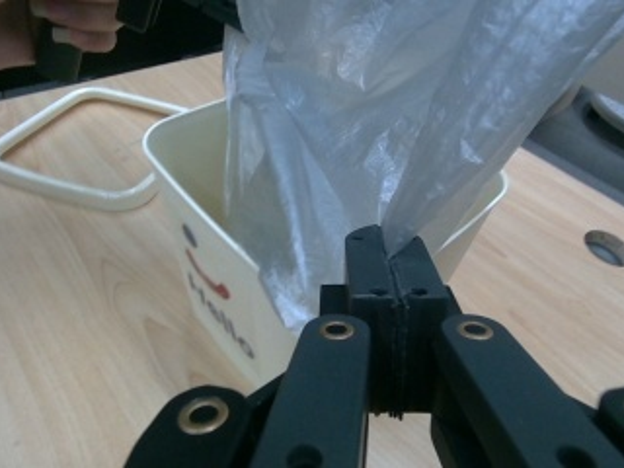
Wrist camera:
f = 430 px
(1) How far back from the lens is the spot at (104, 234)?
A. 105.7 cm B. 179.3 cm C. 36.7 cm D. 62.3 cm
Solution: C
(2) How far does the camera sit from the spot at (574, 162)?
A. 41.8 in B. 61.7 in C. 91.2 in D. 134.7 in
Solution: B
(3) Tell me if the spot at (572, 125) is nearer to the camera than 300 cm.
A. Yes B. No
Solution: A
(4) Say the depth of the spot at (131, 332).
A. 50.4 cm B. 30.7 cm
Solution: B
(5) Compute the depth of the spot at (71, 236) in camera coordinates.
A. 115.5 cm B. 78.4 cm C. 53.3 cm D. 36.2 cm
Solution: D
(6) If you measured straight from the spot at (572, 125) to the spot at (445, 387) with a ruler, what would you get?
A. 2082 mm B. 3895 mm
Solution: A
